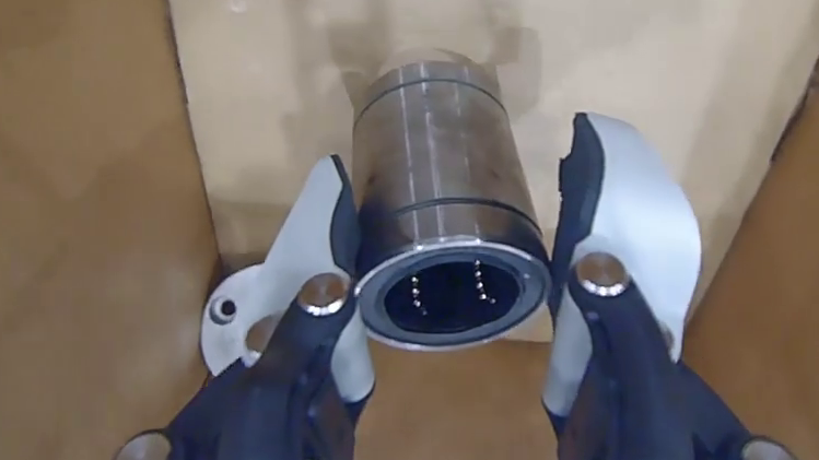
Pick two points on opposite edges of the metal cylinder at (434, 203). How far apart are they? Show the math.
True size ≈ 7.4 cm
Opposite edges: (402, 65), (467, 344)
Apparent size = √((467 - 402)² + (344 - 65)²) = 286 px
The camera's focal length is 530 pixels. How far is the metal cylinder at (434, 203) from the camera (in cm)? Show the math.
Distance = focal length × true size / apparent size = 530 × 7.4 / 286 = 13.7 cm
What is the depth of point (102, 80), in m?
0.140
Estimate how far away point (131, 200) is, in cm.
16.1
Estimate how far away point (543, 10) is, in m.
0.164
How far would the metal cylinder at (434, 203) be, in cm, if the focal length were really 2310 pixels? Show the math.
Distance = focal length × true size / apparent size = 2310 × 7.4 / 286 = 59.8 cm
